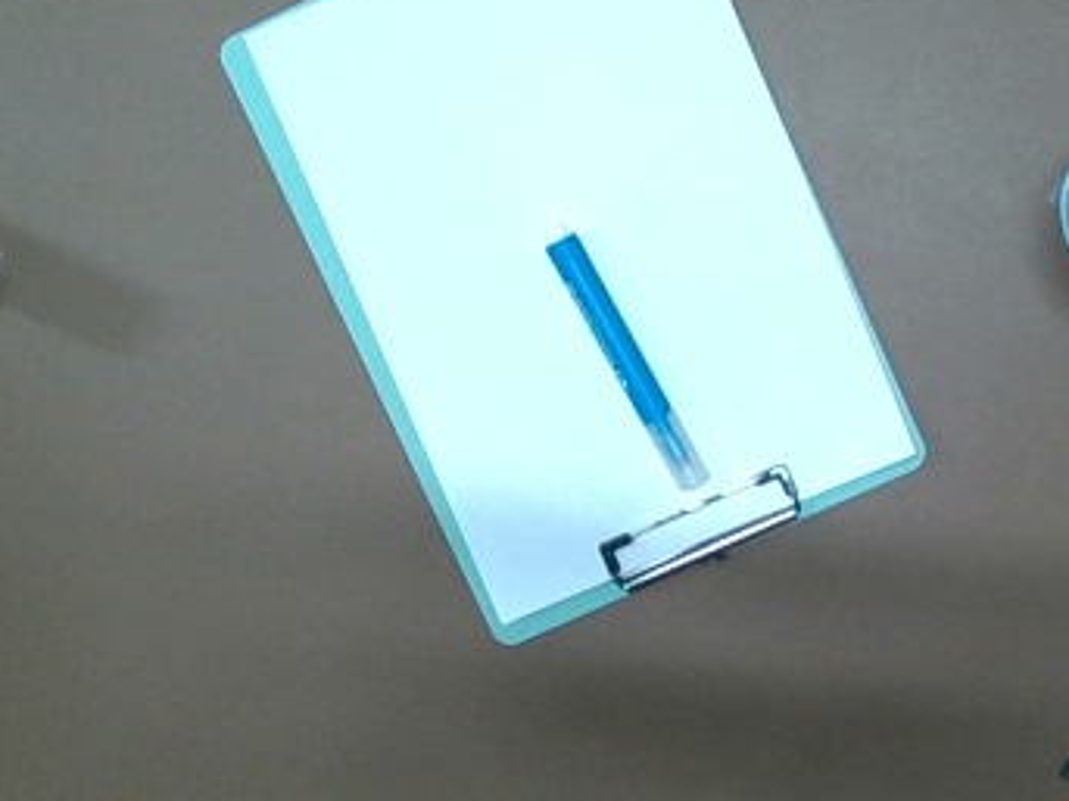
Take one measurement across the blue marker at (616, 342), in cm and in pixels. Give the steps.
Real size ≈ 12.7 cm
Opposite edges: (561, 241), (694, 484)
Apparent size = √((694 - 561)² + (484 - 241)²) = 277 px
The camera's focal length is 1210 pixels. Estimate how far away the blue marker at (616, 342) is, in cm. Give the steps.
Distance from the camera = focal length × real size / apparent size = 1210 × 12.7 / 277 = 55.5 cm
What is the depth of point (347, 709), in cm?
58.1
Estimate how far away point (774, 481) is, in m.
0.558
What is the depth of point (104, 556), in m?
0.576
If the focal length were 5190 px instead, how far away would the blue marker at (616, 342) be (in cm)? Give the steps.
Distance from the camera = focal length × real size / apparent size = 5190 × 12.7 / 277 = 238.0 cm
